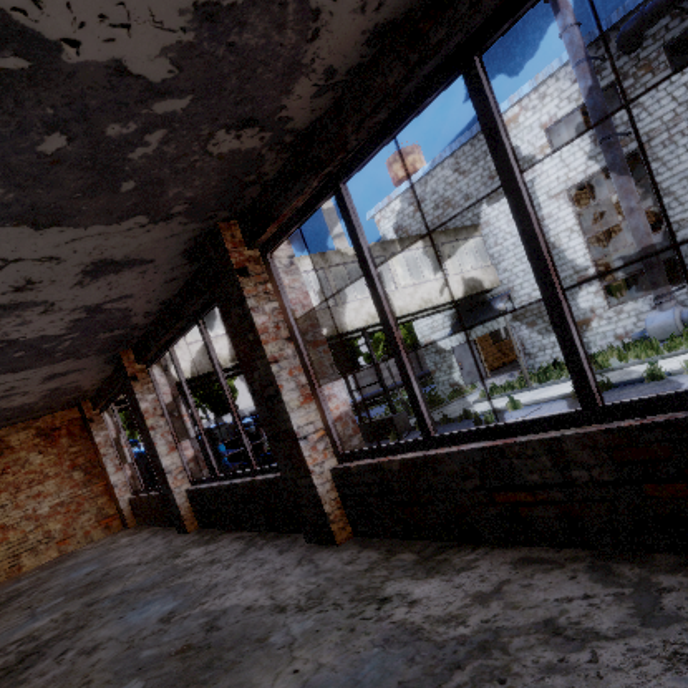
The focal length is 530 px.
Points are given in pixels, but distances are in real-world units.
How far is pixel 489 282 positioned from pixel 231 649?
2401cm

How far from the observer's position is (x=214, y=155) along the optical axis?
3.84 metres

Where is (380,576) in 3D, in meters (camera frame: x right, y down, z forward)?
(0.26, 1.70, 3.69)

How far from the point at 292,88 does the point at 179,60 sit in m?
0.83

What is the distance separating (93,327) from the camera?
6677mm

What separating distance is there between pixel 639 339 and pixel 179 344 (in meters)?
16.6

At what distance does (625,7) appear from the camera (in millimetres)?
20014

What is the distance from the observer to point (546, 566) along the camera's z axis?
300 centimetres

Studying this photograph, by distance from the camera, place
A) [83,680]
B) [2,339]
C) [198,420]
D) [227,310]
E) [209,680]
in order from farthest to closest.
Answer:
[198,420]
[2,339]
[227,310]
[83,680]
[209,680]

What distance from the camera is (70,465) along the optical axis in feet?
39.5

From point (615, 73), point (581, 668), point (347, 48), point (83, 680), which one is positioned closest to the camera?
point (581, 668)

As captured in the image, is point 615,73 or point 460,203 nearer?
point 615,73

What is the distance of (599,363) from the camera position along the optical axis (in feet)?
61.5

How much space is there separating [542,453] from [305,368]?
249 centimetres

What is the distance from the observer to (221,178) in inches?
166

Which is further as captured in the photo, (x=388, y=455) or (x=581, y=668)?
(x=388, y=455)

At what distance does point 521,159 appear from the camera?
24.1m

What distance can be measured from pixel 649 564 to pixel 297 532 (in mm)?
3866

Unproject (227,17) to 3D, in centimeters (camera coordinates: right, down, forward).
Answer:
(-56, -151, 269)

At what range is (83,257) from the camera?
4582 millimetres

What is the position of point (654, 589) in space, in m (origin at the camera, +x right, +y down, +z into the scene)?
(1.43, 1.15, 2.42)

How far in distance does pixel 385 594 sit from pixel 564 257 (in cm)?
2259

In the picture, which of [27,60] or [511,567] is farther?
[511,567]
